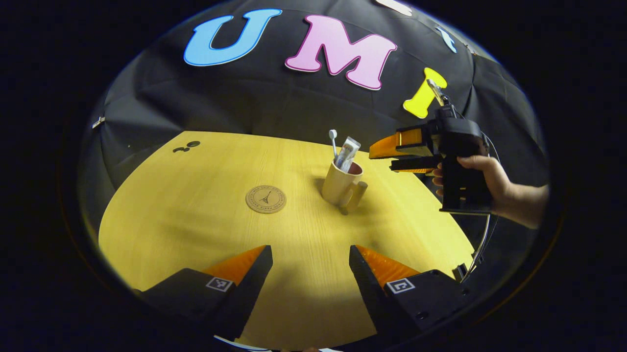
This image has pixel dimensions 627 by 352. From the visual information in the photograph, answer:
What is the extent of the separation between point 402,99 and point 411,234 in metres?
0.573

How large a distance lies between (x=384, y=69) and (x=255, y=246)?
70.8cm

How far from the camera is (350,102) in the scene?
504 millimetres

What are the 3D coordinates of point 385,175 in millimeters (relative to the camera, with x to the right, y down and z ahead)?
(282, -16, 572)

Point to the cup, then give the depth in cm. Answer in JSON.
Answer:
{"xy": [337, 184], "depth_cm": 33.8}

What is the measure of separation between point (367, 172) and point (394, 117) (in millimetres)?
307

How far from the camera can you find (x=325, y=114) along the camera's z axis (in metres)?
0.541

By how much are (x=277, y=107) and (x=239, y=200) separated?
40.1 cm

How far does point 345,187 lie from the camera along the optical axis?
0.337 m

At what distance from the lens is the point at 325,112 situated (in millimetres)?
536

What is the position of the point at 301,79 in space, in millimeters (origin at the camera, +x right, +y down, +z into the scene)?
(-42, -377, 424)

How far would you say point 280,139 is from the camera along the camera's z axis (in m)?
0.619

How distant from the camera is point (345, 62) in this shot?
0.376m

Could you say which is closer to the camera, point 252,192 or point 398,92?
point 252,192

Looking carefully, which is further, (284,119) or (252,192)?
(284,119)

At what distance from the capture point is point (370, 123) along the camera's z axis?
0.574 m

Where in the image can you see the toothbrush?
(332, 136)

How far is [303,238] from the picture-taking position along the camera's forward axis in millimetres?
267
